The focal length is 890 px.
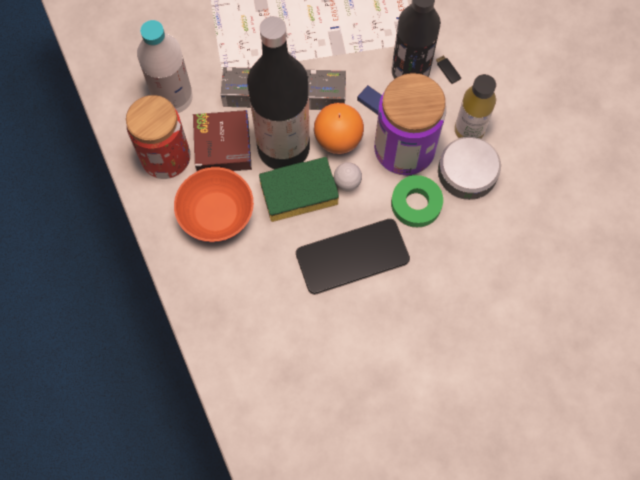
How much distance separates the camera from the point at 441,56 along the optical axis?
1.317 m

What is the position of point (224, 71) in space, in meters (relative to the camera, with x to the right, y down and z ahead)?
(-0.137, -0.243, 1.275)

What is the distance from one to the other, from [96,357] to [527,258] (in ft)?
3.804

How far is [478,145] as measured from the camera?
1.234m

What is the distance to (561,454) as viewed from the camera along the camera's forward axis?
3.686 feet

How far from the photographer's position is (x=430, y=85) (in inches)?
45.09

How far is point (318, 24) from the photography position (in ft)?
4.407

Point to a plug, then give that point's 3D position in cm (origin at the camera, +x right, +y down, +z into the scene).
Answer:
(448, 69), at (19.0, -25.2, 130.8)

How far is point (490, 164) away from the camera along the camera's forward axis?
122.4cm

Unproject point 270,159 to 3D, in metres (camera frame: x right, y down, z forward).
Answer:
(-0.069, -0.112, 1.233)

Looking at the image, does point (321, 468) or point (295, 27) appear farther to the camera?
point (295, 27)

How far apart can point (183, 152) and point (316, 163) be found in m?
0.184

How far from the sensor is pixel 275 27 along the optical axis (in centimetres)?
99.0

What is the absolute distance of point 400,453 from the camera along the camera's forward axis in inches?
44.26

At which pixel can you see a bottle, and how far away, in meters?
[279, 99], 1.076 meters

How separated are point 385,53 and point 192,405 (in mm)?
1002

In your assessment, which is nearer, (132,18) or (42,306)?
(132,18)

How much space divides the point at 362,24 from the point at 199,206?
379 mm
